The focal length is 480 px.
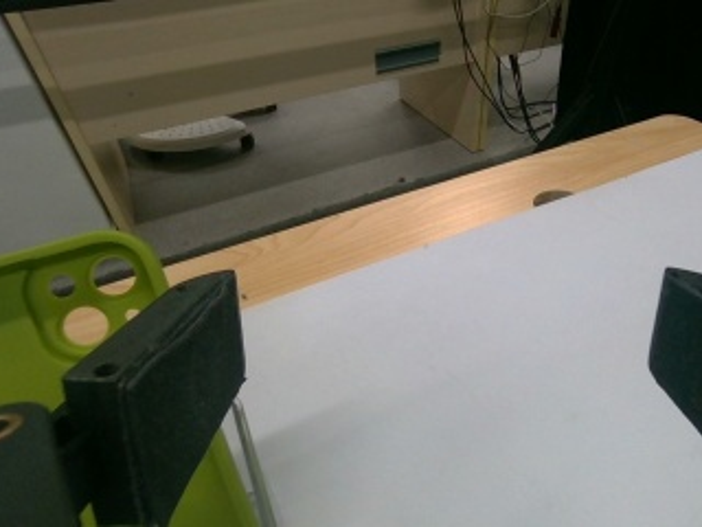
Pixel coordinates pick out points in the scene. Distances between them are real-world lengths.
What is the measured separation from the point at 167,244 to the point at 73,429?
1.495 m

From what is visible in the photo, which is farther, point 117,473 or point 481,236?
point 481,236

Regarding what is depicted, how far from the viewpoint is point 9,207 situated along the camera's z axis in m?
1.219

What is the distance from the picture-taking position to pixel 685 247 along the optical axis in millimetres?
319

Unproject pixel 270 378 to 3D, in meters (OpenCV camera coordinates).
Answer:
(-0.045, 0.065, 0.275)

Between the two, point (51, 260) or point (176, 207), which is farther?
point (176, 207)

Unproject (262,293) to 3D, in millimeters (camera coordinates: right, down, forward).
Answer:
(-64, 22, 358)

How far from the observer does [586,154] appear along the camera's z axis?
1.520 ft

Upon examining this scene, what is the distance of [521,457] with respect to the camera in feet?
0.732

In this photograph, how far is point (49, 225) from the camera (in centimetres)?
128.2

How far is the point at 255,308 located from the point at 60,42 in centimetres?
108.4

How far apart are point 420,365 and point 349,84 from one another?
127.7 cm

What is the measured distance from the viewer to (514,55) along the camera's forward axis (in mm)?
1525

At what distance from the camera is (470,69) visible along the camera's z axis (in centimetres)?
150.9

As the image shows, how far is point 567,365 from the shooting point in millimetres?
258

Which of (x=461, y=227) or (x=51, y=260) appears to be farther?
(x=461, y=227)

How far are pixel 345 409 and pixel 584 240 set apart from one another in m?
0.214

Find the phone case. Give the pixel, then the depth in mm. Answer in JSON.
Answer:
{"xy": [7, 330], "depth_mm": 155}
